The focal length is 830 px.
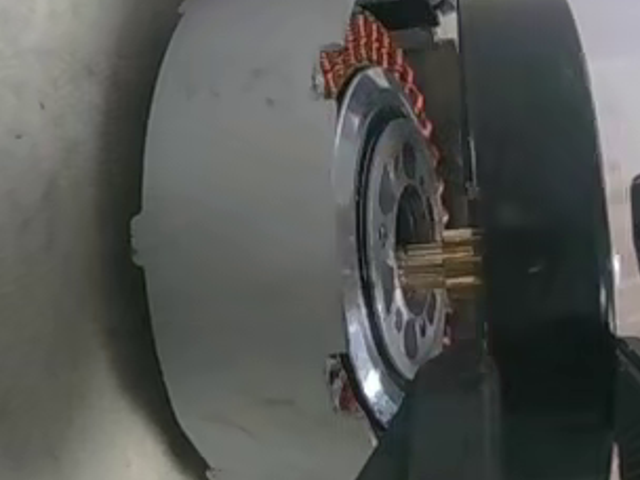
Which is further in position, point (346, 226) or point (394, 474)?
point (346, 226)

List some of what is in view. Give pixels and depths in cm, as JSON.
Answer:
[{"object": "motor housing", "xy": [238, 310], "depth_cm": 10.0}]

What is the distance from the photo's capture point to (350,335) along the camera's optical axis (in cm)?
9.8

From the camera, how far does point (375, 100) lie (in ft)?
0.38

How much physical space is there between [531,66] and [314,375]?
0.05 meters

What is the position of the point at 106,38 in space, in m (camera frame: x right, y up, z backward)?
(-0.025, 0.024, -0.106)

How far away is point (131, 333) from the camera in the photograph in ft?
0.35

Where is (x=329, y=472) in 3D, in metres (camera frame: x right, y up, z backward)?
(0.001, -0.031, -0.109)

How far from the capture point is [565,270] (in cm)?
9.7

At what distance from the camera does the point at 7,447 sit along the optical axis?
0.09m

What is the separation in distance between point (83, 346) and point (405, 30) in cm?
8.3

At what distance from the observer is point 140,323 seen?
0.11 meters

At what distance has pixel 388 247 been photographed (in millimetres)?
113

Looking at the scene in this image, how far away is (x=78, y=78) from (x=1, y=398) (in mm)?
37

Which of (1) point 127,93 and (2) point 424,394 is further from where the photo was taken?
(1) point 127,93

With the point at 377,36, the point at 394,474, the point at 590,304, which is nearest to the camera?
the point at 394,474

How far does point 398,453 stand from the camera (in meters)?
0.07

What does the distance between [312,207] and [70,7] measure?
0.04 metres
